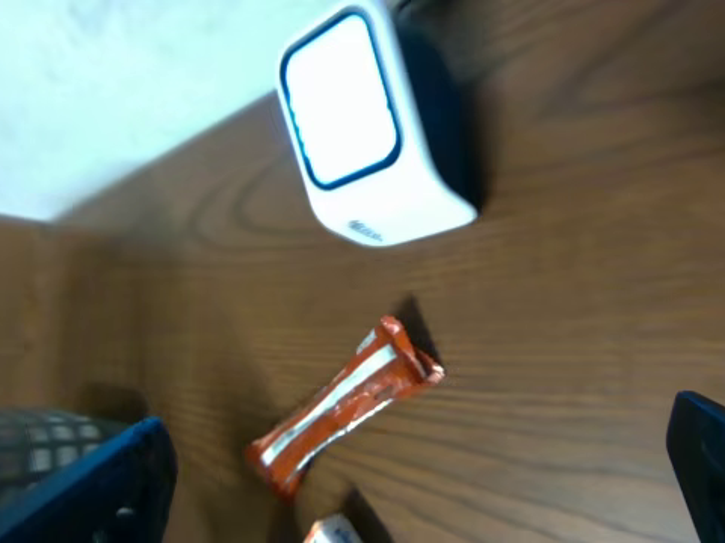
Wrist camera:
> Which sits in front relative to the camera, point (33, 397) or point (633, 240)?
point (633, 240)
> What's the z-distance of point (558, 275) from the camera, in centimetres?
24.7 cm
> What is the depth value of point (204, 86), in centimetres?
43.1 cm
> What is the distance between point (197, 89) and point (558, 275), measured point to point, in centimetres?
34.6 cm
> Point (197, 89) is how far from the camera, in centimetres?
43.4 cm
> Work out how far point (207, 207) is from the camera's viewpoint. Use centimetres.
50.2 cm
